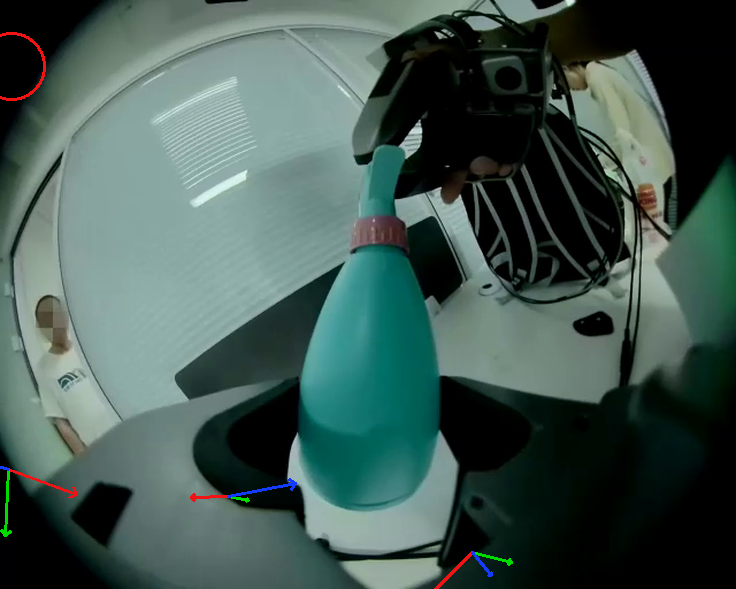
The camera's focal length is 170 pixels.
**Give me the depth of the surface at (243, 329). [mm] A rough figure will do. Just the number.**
302

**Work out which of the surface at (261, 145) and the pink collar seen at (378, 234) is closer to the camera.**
pink collar seen at (378, 234)

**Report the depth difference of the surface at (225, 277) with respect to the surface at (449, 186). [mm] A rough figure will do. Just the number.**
220

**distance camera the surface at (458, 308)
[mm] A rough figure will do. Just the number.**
437

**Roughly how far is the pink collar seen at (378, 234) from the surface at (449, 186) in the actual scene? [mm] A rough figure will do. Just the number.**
88

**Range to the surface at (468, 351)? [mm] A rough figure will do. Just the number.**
293

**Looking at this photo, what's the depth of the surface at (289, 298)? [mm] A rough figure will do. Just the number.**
338

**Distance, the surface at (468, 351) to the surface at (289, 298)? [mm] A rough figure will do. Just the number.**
368

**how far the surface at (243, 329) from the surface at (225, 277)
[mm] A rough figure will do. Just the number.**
134

